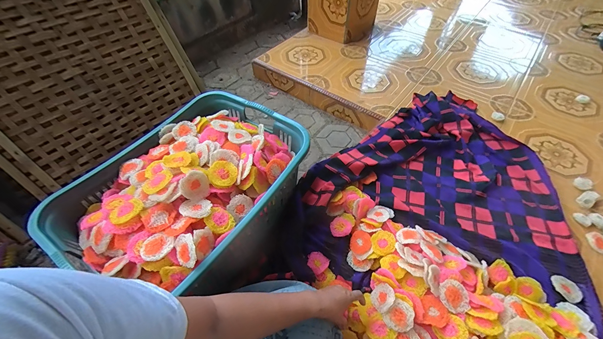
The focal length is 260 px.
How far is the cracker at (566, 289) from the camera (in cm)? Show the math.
Endpoints: (552, 275), (580, 301)
Physical size ≈ 10.1 cm
Size in the image = √((580 - 552)² + (301 - 275)²) = 38 px
Depth = focal length × physical size / size in the image = 260 × 10.1 / 38 = 69.1 cm
